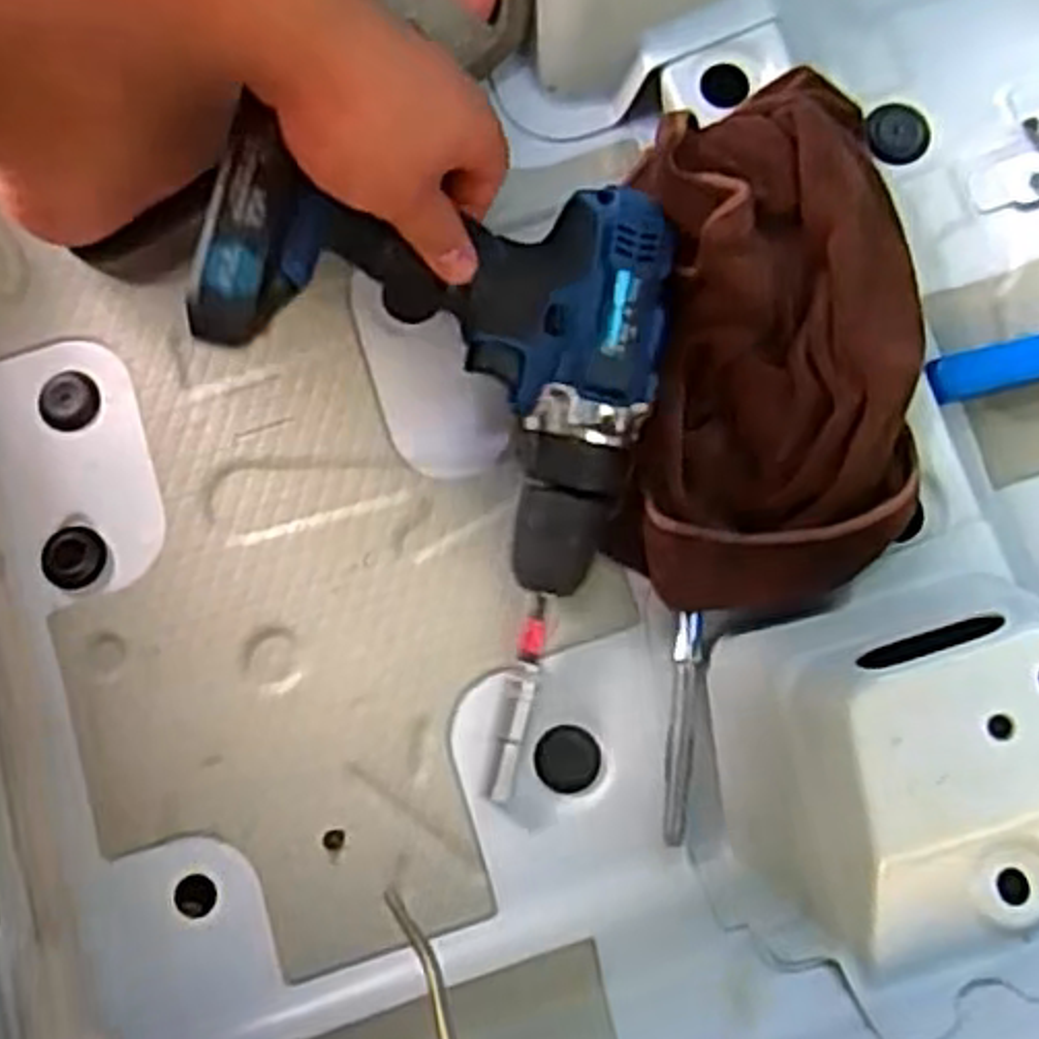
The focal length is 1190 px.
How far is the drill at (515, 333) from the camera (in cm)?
52.7
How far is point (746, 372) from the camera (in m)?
0.521
